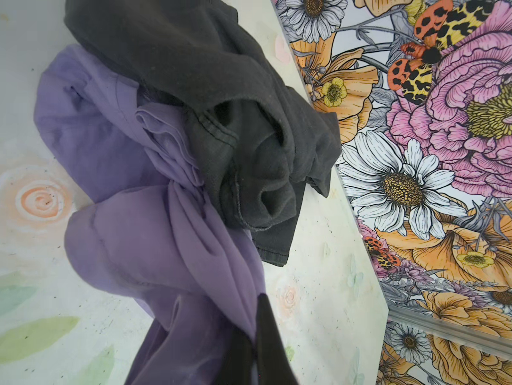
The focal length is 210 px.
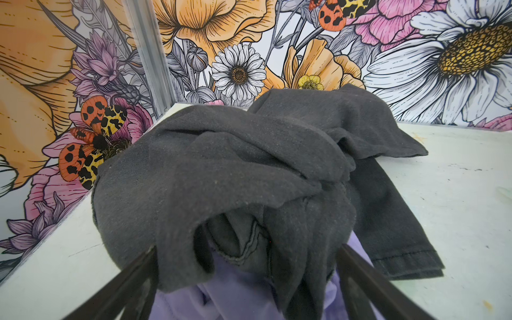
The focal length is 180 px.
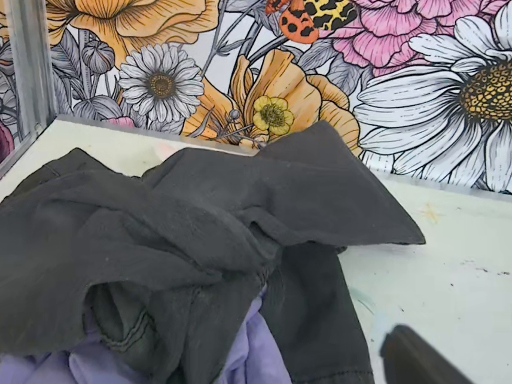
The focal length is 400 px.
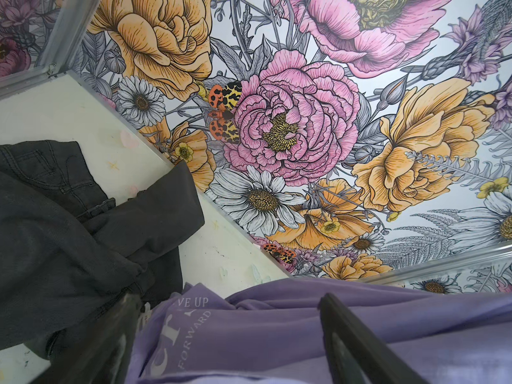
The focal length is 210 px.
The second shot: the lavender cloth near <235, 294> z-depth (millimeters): 116
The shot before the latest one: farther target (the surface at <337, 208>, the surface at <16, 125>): surface at <16, 125>
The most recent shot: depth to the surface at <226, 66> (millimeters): 485
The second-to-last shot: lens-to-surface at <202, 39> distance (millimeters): 525
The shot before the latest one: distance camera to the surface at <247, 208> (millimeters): 317
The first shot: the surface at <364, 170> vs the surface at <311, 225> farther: surface at <364, 170>
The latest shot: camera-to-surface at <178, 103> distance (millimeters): 537
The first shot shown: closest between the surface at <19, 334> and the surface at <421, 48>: surface at <19, 334>
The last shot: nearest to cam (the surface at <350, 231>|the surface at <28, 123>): surface at <28, 123>
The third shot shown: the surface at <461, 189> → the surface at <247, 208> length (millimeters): 433
